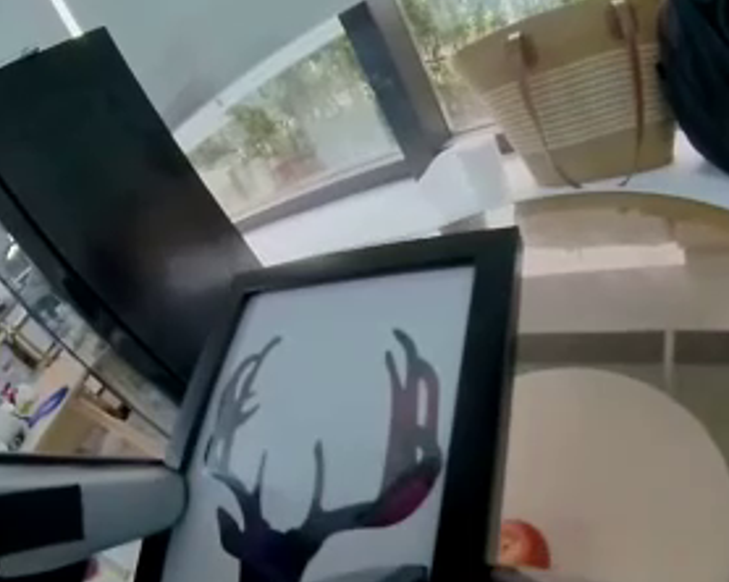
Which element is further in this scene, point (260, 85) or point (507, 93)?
point (260, 85)

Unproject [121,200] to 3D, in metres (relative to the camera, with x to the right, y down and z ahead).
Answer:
(-0.474, -0.184, 0.758)

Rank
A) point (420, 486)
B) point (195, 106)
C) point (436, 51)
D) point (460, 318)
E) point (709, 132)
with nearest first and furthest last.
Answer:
point (420, 486) → point (460, 318) → point (709, 132) → point (436, 51) → point (195, 106)

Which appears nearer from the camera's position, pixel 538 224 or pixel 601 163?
pixel 538 224

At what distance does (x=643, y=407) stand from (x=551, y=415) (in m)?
0.121

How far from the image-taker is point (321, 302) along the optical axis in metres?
0.166

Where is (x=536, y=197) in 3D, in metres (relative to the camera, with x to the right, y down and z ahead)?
(0.203, -0.119, 0.453)

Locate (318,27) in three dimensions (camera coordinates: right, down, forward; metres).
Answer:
(-0.108, -0.518, 0.749)

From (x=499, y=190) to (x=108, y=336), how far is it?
31.28 inches

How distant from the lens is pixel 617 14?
1.321 ft

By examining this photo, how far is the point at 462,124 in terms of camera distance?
914 mm

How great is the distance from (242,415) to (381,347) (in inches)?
2.61

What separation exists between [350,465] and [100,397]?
1982 mm

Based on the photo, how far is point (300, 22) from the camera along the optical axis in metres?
0.758

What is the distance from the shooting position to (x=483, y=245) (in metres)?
0.141

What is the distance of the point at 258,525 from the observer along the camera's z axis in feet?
0.434

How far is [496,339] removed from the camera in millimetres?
122

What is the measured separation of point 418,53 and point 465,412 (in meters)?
0.920

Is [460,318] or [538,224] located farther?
[538,224]

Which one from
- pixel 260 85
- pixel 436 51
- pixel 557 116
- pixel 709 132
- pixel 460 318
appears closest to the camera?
pixel 460 318

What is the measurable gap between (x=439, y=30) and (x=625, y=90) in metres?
0.524

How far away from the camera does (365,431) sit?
0.130 m

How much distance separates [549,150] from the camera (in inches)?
21.68
